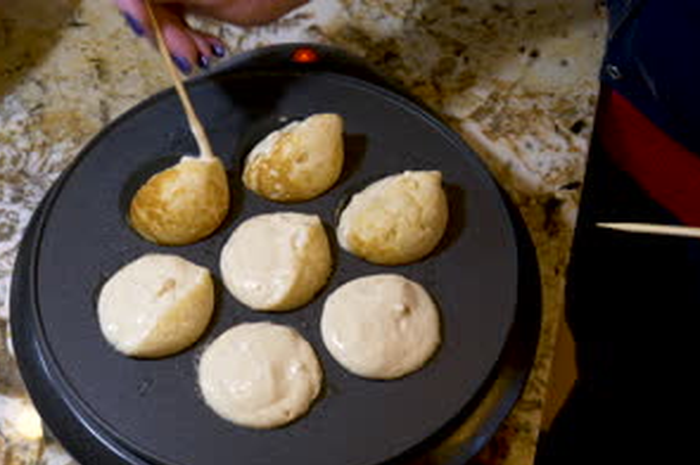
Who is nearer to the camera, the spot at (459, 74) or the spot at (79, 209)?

The spot at (79, 209)

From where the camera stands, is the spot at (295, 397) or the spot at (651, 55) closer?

The spot at (295, 397)

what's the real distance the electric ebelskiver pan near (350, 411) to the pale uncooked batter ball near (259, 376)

46mm

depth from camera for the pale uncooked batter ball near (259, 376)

604mm

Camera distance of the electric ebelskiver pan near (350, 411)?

609mm

